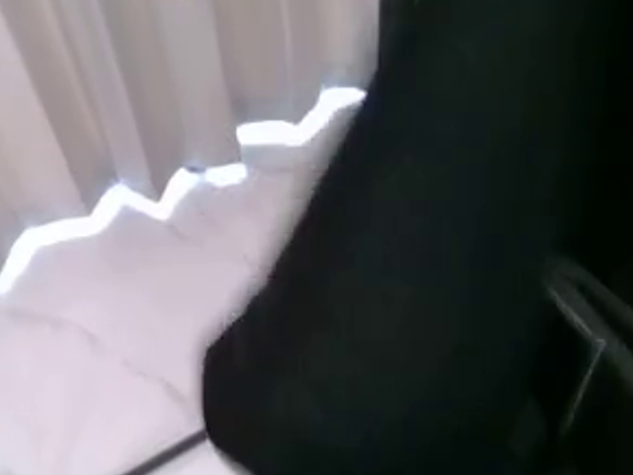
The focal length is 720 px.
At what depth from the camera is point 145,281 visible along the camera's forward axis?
4.712ft

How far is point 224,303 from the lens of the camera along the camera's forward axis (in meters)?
1.40

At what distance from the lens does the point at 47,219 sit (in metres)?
1.55

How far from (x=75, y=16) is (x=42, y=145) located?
293mm

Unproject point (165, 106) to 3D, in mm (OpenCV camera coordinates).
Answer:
(-330, -286, 1531)

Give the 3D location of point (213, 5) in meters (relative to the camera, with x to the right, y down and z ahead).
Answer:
(-0.216, -0.477, 1.476)

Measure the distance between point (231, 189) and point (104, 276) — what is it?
1.173ft

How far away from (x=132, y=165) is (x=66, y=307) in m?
0.37

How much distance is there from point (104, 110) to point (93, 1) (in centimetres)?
24.6

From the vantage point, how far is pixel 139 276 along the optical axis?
1.45 meters

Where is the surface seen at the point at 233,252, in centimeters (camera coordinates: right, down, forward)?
(-17.9, 3.3, 149.4)

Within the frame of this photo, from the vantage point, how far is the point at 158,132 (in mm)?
1571

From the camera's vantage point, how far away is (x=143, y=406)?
1.25 metres

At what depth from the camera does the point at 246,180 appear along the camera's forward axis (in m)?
1.63

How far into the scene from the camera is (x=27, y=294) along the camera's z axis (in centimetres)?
140.6

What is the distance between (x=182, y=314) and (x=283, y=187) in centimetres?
40.2

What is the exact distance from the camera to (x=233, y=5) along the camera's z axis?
151.6 centimetres
